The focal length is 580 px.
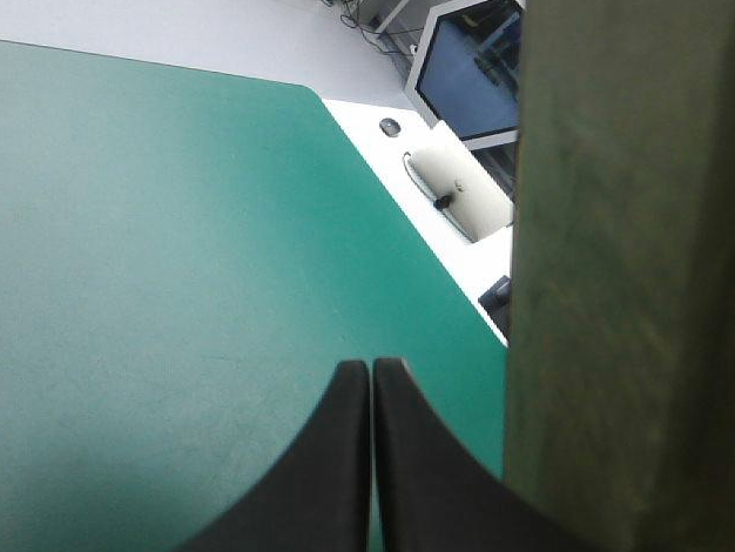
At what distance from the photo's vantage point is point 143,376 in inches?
16.56

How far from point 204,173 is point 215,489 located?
1.102 feet

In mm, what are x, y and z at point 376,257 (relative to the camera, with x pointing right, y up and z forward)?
(12, 24, 760)

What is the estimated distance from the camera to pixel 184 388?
43.9 centimetres

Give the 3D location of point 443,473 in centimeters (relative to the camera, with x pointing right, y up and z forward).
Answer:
(1.0, -2.6, 7.7)

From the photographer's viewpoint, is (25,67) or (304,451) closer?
(304,451)

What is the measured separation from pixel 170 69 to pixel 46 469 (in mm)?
507

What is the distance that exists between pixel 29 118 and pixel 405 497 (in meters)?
0.536

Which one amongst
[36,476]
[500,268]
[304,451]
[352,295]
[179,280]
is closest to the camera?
[304,451]

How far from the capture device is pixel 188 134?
2.090 feet

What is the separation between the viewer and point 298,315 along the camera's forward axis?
580 millimetres

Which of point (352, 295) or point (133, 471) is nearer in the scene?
point (133, 471)

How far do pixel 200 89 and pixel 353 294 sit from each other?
1.046 ft

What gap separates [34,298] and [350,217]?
0.439 meters

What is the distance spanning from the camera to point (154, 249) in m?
0.500

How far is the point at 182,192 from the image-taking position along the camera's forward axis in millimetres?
572

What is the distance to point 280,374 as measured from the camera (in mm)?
515

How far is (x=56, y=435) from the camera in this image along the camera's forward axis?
35.6 centimetres

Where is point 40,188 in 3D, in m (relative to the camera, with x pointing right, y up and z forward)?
(-0.256, 0.069, 0.456)

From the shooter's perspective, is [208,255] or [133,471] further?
[208,255]

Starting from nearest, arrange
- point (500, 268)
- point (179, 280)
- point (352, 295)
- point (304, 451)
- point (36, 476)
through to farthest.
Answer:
1. point (304, 451)
2. point (36, 476)
3. point (179, 280)
4. point (352, 295)
5. point (500, 268)

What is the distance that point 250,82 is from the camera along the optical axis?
0.818 meters

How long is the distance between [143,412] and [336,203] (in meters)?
0.432
